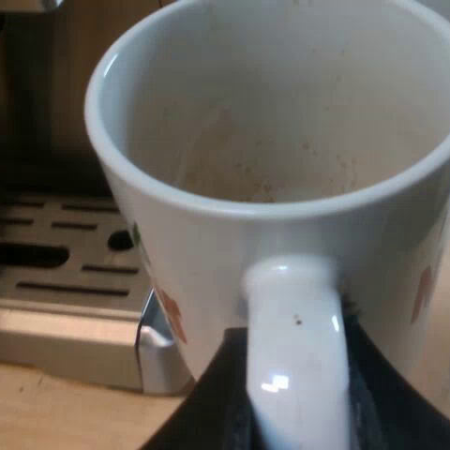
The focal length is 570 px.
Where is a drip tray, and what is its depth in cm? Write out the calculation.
Position in the image: (52, 253)
Endpoints: (83, 198), (83, 382)
Span in pixels = 382 - 198 = 184 px
Real span ≈ 11.6 cm
Depth = focal length · real span / span in pixels = 570 · 11.6 / 184 = 35.9 cm
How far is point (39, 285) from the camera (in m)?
0.327
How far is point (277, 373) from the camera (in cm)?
8.9
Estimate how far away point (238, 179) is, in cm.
17.8
